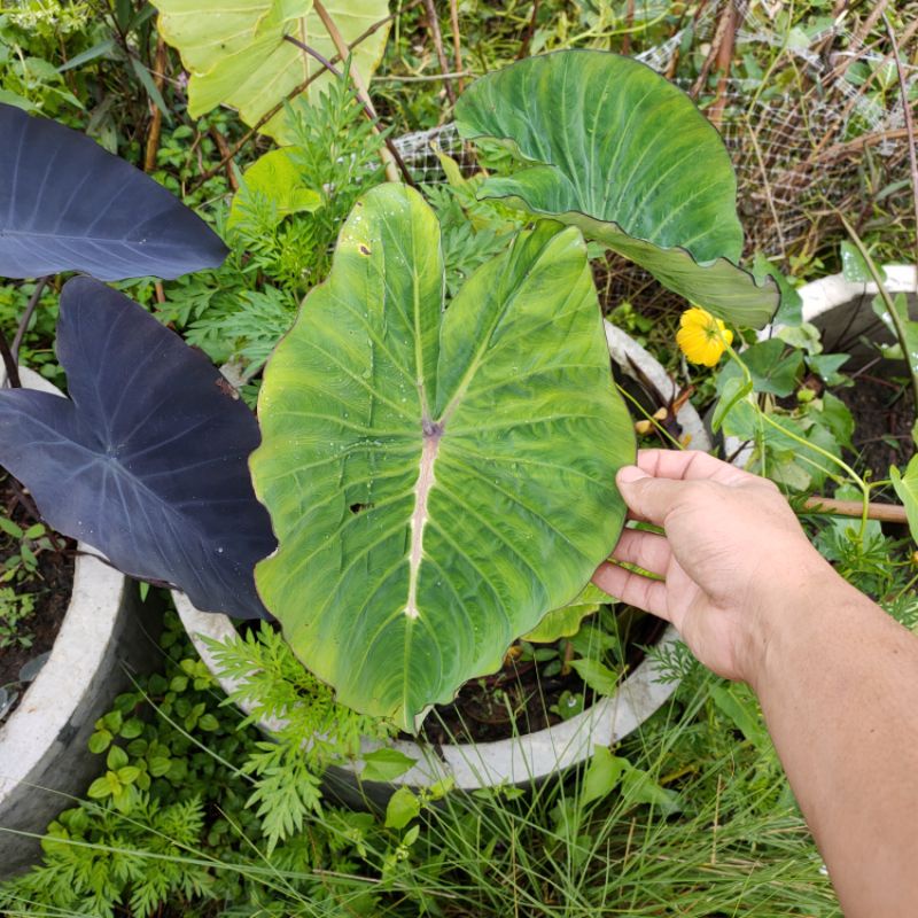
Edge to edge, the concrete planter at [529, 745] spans 0.41 metres.
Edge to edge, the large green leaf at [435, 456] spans 0.25 metres.
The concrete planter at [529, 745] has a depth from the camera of 1.03 metres.
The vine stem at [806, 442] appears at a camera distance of 0.92 metres.
